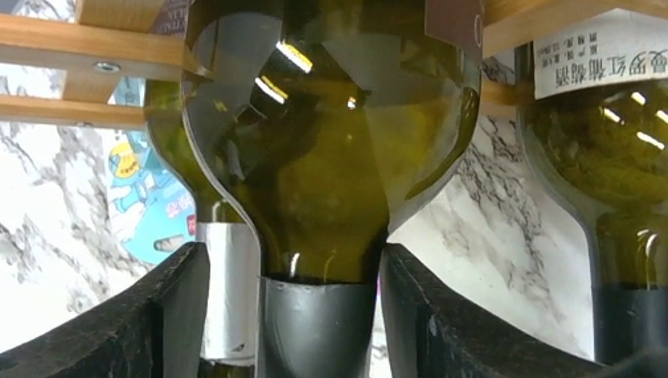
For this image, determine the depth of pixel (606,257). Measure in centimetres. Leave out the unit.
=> 18.4
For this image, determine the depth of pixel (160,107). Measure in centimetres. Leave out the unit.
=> 22.0
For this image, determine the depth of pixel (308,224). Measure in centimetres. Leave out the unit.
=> 13.0
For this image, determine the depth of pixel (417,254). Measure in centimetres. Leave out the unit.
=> 29.2
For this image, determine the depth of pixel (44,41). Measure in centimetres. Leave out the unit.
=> 15.3
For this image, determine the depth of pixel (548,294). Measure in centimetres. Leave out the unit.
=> 27.1
